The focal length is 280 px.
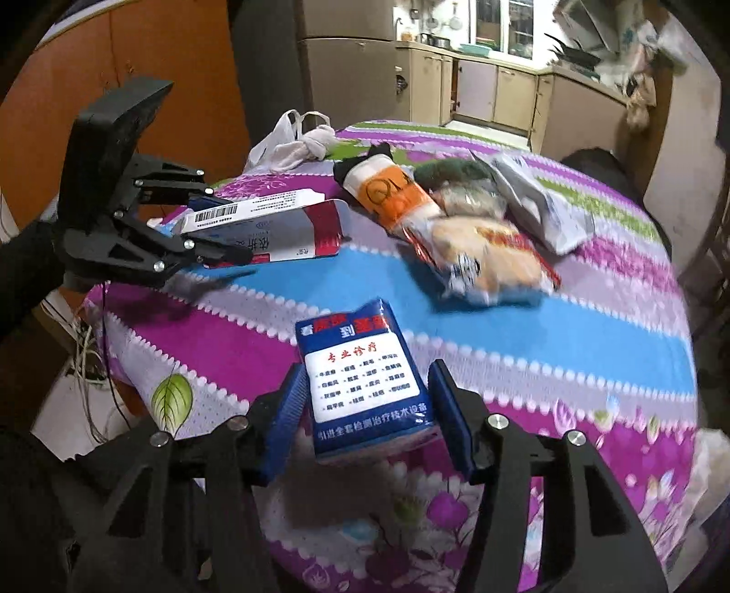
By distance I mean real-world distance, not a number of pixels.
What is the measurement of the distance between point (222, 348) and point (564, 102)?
1696 millimetres

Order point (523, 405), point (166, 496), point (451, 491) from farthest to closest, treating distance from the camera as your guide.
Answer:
1. point (523, 405)
2. point (451, 491)
3. point (166, 496)

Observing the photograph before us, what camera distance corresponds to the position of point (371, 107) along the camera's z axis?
3.114 ft

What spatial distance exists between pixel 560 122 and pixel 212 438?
1.719 meters

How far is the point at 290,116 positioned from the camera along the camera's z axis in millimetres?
625

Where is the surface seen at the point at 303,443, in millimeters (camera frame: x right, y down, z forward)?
(-32, 69, 122)

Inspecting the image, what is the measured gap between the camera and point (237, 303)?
0.185m

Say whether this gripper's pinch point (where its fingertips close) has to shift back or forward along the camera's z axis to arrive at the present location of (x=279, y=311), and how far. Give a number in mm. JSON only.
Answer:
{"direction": "forward", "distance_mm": 49}

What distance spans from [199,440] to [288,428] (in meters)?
0.032

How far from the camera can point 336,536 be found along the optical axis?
9.1 cm

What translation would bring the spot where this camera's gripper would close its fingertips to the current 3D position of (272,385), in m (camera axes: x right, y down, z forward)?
(-0.054, 0.010, 0.015)

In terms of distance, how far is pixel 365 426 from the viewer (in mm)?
98

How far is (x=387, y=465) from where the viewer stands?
11.4cm

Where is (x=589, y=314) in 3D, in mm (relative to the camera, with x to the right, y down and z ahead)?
(163, 9, 158)

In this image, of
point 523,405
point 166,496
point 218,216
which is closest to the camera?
point 166,496

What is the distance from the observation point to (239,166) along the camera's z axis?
847mm

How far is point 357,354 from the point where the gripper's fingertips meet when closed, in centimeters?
1.8

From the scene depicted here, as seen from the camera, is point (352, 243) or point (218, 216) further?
point (352, 243)

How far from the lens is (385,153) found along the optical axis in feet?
0.877

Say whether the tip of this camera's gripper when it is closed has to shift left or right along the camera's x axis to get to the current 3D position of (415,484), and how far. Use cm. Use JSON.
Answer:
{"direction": "right", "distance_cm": 2.0}

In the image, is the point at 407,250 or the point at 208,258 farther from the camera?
the point at 407,250

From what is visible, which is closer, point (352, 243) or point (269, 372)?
point (269, 372)

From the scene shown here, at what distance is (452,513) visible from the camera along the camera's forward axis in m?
0.095

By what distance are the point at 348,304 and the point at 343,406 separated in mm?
84

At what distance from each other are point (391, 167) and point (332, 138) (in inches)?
6.64

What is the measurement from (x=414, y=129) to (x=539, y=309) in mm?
422

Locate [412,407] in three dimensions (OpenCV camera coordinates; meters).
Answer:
(0.017, 0.040, 0.101)
